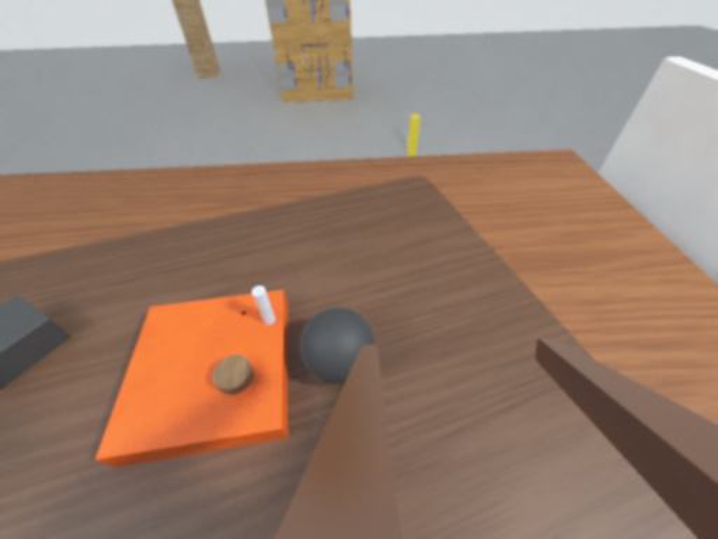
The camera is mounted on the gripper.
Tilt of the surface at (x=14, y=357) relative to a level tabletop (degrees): 90
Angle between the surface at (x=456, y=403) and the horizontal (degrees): 0
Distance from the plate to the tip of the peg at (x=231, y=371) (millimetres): 9
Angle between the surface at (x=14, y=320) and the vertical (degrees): 90
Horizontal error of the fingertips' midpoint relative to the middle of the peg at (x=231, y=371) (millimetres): 130
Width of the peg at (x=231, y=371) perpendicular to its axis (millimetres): 24
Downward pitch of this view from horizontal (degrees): 47
